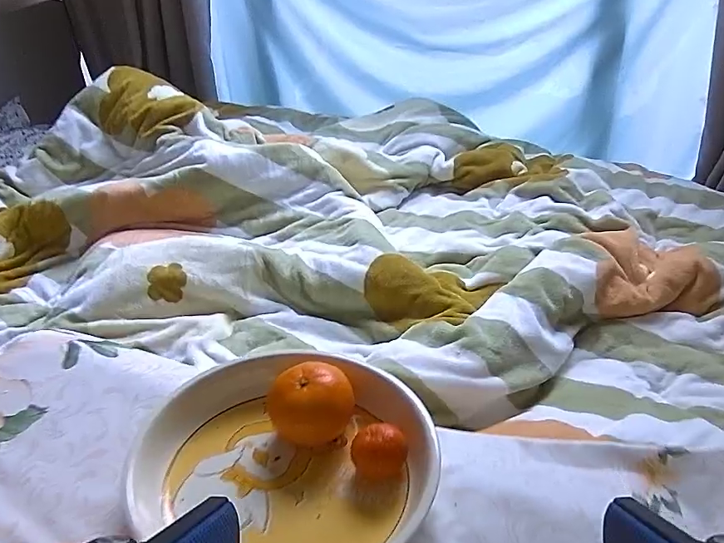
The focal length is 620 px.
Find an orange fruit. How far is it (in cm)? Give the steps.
Location: (308, 404)
Endpoints: (272, 423), (350, 384)
Span in the image = sqrt((350 - 272)^2 + (423 - 384)^2) = 87 px
Real span: about 5.6 cm
Depth = focal length * real span / span in the image = 620 * 5.6 / 87 = 39.9 cm
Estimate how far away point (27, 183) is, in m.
1.015
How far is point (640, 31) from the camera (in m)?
1.220
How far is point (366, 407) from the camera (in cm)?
42.4
